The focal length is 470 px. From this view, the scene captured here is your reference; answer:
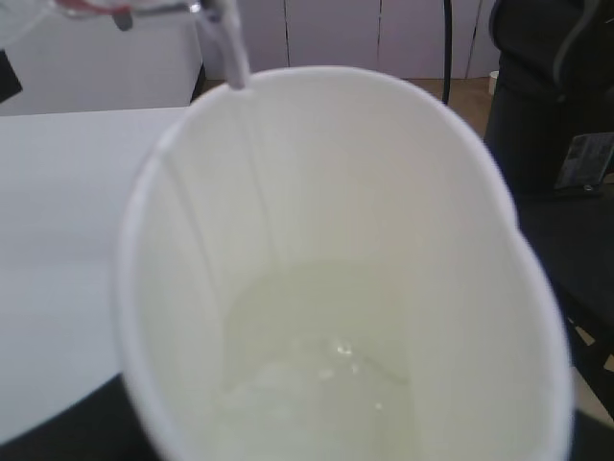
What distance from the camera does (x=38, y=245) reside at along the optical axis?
40.6 centimetres

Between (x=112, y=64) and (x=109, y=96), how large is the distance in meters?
0.094

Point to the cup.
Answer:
(336, 289)

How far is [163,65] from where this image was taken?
1707 mm

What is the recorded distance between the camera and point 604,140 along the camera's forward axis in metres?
0.381

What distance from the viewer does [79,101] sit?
108.9 centimetres

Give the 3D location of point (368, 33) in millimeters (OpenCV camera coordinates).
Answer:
(289, -849, 2220)

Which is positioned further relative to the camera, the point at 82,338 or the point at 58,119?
the point at 58,119

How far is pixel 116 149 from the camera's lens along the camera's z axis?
20.07 inches

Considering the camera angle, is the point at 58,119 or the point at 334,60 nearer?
the point at 58,119

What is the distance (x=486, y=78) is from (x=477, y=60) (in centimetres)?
15.4

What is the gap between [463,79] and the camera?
2539 mm

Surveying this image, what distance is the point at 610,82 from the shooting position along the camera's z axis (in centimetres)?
32.5

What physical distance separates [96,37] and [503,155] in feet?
3.637

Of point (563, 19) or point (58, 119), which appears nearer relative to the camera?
point (563, 19)

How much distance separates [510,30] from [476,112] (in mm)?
2074

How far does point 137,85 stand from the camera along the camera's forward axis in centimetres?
145.5

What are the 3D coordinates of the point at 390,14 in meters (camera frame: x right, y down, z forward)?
(0.383, -0.913, 2.171)
